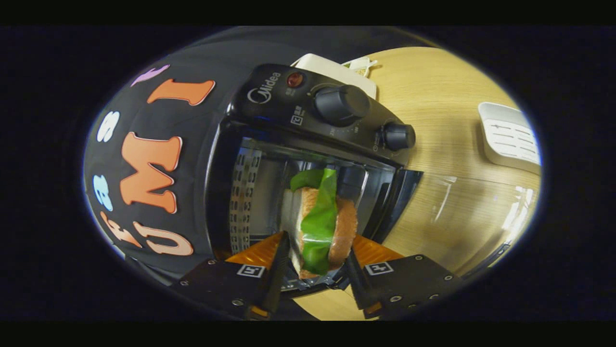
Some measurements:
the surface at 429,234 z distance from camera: 12.1 cm
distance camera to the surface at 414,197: 15.2 cm
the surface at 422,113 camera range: 15.2 cm
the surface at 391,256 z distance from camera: 8.5 cm
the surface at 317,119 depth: 10.5 cm
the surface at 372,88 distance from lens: 24.0 cm
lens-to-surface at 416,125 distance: 16.3 cm
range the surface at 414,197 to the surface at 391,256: 9.9 cm
